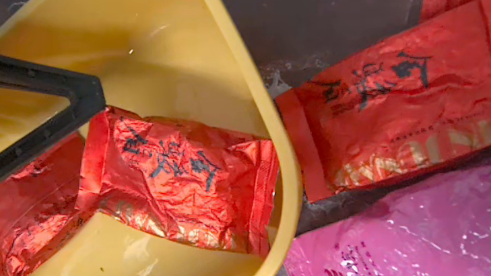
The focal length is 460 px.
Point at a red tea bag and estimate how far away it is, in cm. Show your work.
Position in the image: (174, 176)
Opposite edges: (169, 239), (192, 121)
Apparent size = sqrt((192 - 169)**2 + (239 - 121)**2) = 120 px
Real size ~ 5.4 cm
Depth = focal length * real size / apparent size = 460 * 5.4 / 120 = 20.7 cm
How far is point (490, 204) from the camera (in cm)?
16.3
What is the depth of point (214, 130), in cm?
21.2
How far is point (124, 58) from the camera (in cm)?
26.7
